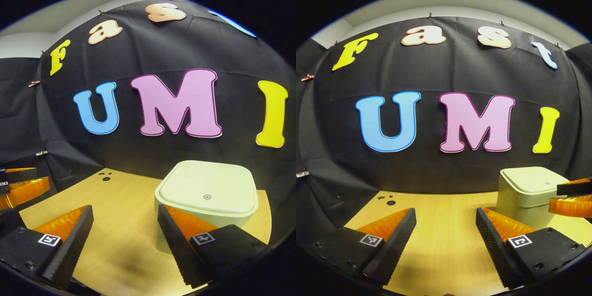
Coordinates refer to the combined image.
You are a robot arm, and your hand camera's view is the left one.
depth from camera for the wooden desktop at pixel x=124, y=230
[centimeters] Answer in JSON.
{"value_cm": 38.9}
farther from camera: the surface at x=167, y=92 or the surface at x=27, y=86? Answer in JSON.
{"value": "surface at x=27, y=86"}
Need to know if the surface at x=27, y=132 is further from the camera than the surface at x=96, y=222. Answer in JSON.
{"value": true}
